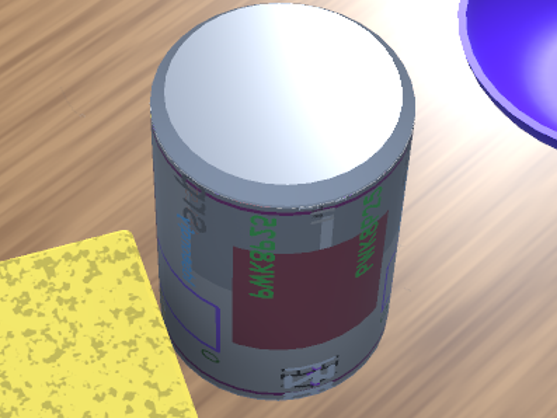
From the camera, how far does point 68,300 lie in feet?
1.698

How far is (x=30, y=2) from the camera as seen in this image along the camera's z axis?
0.645m

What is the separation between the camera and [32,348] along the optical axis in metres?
0.507

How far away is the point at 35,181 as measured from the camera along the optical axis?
0.595 metres

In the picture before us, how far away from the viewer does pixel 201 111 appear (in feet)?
1.551

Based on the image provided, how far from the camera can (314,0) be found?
25.56 inches

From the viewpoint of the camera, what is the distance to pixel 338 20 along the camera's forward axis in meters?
0.494

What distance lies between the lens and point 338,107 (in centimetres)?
47.5

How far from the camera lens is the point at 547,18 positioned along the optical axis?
2.098 ft
